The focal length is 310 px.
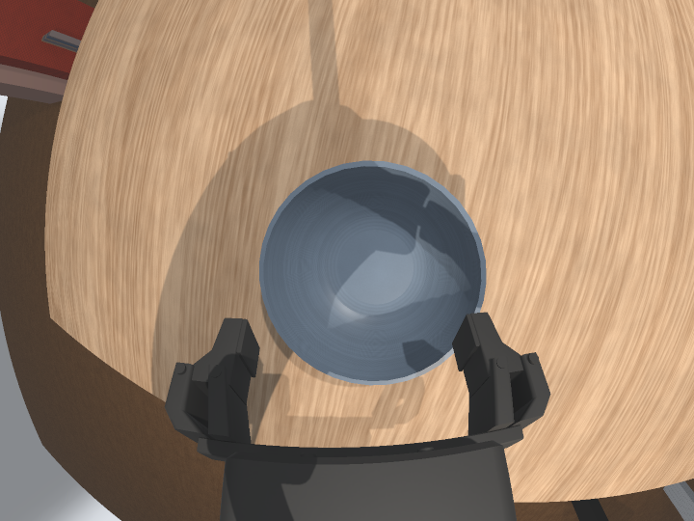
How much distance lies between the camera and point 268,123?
0.682ft

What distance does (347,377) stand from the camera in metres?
0.18

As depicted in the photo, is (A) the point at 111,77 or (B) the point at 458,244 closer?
(B) the point at 458,244

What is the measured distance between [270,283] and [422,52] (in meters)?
0.19

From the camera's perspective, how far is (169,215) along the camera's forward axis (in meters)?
0.24

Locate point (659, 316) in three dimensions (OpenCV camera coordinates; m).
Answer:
(0.278, 0.050, 0.167)

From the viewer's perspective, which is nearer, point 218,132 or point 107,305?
point 218,132

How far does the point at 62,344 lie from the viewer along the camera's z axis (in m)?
1.66

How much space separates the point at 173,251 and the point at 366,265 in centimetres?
17.0

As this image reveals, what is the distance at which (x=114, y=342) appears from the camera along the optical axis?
0.28 meters

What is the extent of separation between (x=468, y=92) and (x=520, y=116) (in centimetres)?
4.0

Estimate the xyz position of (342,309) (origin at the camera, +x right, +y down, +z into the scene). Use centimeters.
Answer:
(-0.3, 3.4, 21.1)

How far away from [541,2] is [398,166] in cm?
20.7

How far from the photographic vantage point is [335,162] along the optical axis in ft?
0.67

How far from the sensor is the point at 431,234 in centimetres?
18.7

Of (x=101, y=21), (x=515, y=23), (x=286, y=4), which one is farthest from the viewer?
(x=101, y=21)

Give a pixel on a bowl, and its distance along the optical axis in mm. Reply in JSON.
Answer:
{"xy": [371, 272], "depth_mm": 207}

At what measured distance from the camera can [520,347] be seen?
0.20 metres
